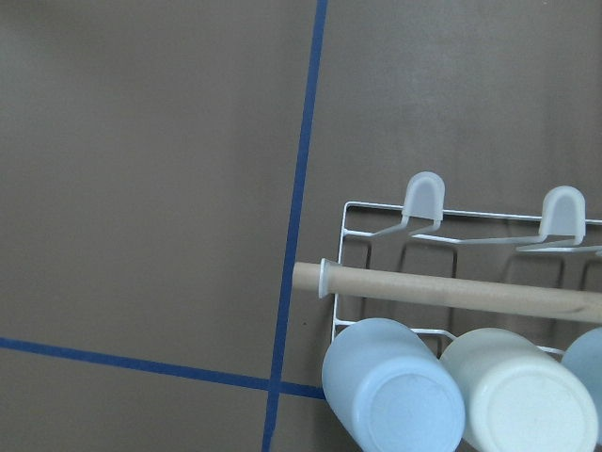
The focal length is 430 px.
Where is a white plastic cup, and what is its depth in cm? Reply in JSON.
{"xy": [389, 391], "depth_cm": 21.5}
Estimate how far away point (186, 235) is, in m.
0.413
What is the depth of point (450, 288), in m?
0.204
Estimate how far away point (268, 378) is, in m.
0.385
